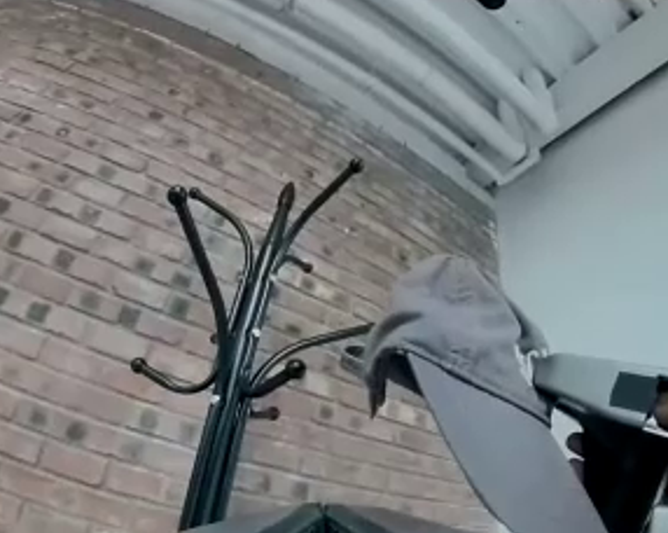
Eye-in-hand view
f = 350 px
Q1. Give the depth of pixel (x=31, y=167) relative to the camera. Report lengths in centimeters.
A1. Estimated at 65.6 cm.

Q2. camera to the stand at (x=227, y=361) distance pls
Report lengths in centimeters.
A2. Depth: 41.0 cm.

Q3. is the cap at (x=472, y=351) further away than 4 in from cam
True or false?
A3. True

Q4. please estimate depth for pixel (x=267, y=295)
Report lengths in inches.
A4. I'd estimate 19.4 in.

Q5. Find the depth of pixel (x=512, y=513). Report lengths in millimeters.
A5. I'd say 143 mm.

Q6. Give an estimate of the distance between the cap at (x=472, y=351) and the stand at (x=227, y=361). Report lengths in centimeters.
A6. Straight line: 31.0 cm.

